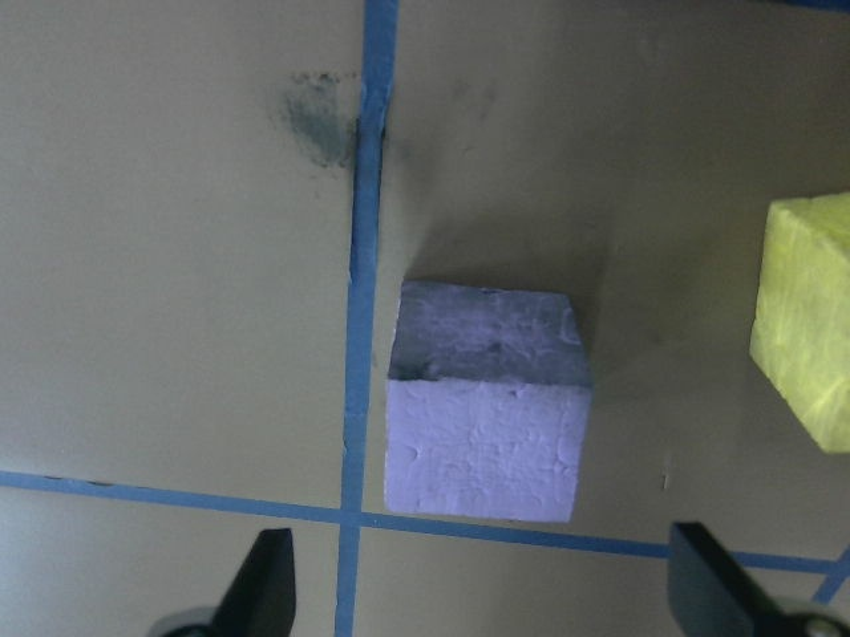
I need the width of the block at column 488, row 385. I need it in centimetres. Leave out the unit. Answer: 5.9
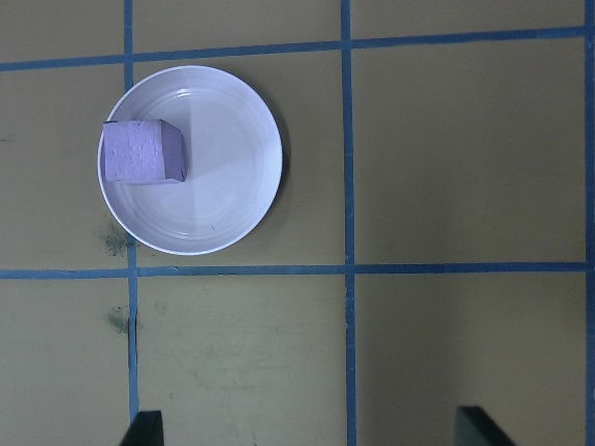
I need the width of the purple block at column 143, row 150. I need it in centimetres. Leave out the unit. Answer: 7.8
